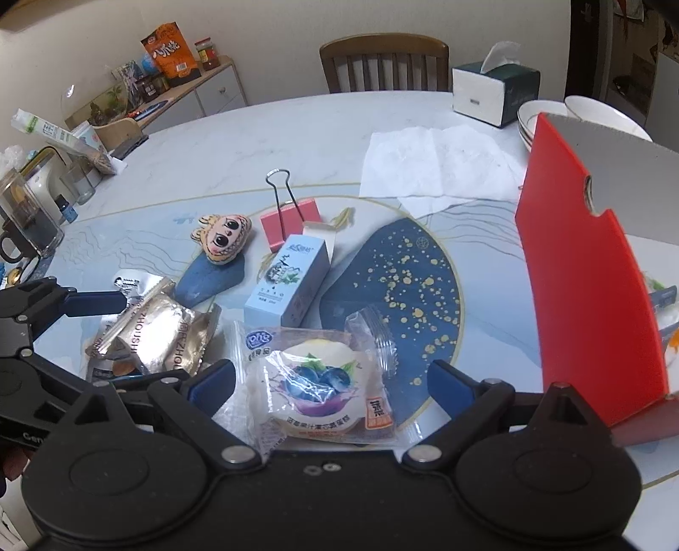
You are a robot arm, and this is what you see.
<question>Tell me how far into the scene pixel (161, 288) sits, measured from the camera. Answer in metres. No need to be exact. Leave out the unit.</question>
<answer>0.23</answer>
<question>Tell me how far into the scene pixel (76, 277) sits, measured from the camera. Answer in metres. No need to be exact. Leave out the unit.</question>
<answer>0.33</answer>
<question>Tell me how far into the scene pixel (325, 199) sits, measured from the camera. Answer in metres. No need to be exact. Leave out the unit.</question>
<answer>0.31</answer>
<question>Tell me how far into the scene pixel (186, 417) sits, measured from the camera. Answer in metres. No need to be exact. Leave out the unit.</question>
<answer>0.07</answer>
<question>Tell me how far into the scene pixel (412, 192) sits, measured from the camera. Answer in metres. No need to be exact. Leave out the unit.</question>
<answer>0.29</answer>
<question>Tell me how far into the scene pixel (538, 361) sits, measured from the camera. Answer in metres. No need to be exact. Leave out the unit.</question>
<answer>0.18</answer>
